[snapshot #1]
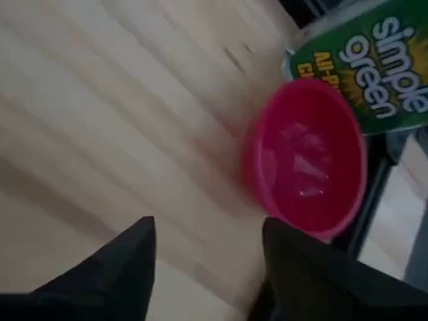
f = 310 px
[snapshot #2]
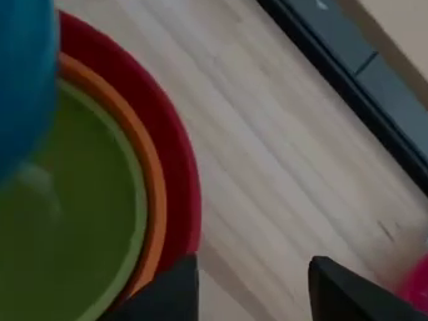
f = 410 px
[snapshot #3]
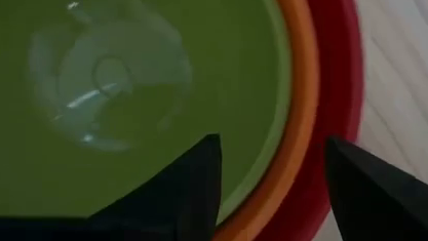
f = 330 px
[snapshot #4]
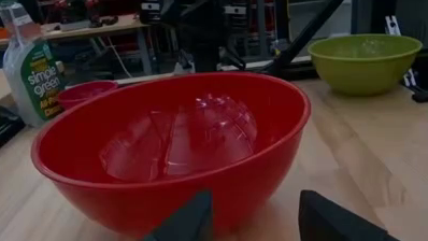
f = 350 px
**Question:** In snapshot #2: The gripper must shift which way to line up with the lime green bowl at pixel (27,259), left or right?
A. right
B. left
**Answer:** B

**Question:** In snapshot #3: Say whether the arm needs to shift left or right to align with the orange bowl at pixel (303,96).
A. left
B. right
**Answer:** B

